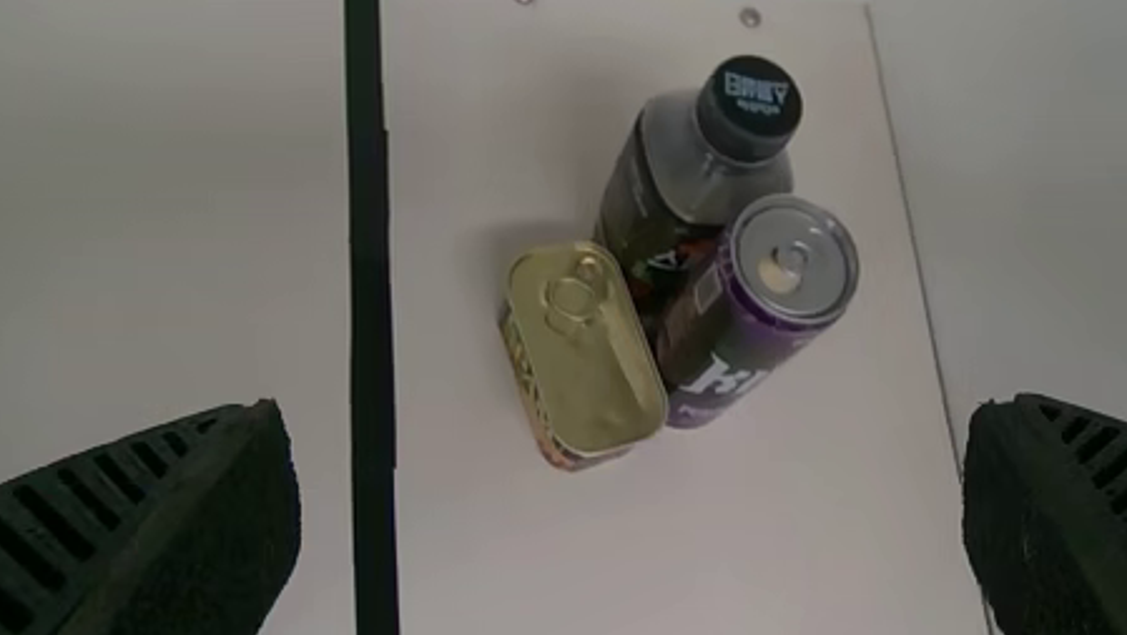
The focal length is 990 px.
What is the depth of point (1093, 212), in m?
0.462
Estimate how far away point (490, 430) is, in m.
0.476
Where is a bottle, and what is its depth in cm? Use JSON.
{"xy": [704, 151], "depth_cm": 40.1}
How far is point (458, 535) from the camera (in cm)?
45.5
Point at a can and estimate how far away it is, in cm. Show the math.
Pixel: (776, 287)
Edge pixels: (701, 269), (789, 358)
Size in the image = √((789 - 701)² + (358 - 269)²) = 125 px
Physical size ≈ 5.0 cm
Depth = focal length · physical size / size in the image = 990 · 5.0 / 125 = 39.6 cm
